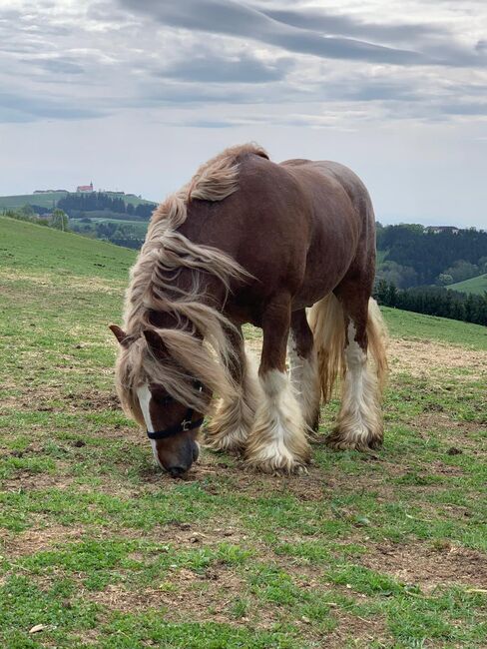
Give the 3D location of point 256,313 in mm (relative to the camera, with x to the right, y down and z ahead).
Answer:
(106, -90, 5809)

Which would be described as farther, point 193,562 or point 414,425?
point 414,425

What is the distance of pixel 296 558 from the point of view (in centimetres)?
398

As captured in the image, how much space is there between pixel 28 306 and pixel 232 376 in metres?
10.4

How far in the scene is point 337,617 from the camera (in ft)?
11.1

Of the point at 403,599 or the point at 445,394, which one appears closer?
the point at 403,599

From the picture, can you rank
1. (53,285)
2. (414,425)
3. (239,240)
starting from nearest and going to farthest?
(239,240) → (414,425) → (53,285)

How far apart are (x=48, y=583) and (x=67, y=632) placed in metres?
0.40

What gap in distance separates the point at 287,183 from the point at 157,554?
10.5 feet

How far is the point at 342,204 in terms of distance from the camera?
22.3 feet

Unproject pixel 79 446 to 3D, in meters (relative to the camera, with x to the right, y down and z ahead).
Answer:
(-1.28, 0.95, 5.75)

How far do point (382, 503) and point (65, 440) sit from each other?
2529 mm

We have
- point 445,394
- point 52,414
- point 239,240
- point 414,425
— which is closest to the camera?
point 239,240

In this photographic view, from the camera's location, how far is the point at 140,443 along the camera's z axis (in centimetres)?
609

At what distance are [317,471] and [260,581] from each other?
234 cm

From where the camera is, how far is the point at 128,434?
633 cm

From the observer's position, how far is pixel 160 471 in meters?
5.31

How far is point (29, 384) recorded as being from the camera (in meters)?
7.81

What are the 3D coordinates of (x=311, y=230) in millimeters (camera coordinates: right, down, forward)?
(568, -784, 6129)

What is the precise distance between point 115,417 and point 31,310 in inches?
330

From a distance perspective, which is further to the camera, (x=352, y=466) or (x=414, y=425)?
(x=414, y=425)

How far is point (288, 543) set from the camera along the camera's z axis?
4176 mm

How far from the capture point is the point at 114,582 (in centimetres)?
349
